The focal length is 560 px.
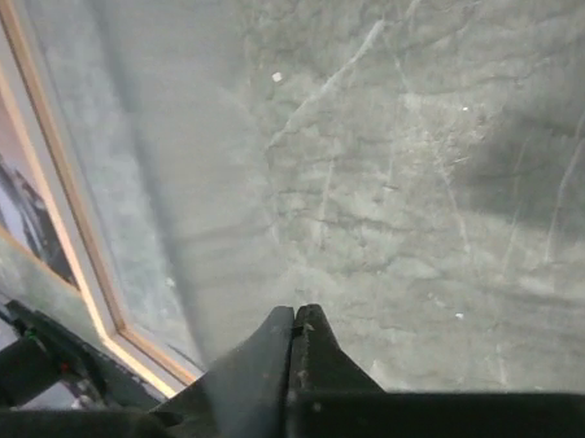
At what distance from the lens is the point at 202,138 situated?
9.05 inches

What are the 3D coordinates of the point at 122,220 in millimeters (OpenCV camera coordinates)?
(-97, 1, 327)

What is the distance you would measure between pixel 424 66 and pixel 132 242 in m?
0.233

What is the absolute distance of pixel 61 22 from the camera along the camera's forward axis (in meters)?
0.265

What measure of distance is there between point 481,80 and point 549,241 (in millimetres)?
45

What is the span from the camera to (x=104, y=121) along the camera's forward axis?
284 mm

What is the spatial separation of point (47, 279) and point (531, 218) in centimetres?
46.9

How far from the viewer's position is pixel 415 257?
0.580 ft

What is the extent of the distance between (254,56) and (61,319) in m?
0.453

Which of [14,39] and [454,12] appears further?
[14,39]

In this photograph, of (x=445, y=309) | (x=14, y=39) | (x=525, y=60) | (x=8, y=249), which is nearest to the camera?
(x=525, y=60)

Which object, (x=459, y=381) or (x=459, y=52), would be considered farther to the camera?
(x=459, y=381)

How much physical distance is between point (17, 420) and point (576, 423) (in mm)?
33

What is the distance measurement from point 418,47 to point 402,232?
5.9 cm

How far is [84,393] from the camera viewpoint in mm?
581

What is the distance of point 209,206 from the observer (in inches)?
9.90

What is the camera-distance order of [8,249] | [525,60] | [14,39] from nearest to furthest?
[525,60]
[14,39]
[8,249]

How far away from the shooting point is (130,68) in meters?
0.243

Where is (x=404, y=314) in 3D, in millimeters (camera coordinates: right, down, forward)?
(39, 33, 194)

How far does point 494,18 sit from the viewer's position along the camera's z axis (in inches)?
4.93

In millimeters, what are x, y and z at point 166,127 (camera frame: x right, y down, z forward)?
(-54, -39, 246)

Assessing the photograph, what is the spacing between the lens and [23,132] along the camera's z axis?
316mm

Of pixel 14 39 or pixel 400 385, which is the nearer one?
pixel 400 385
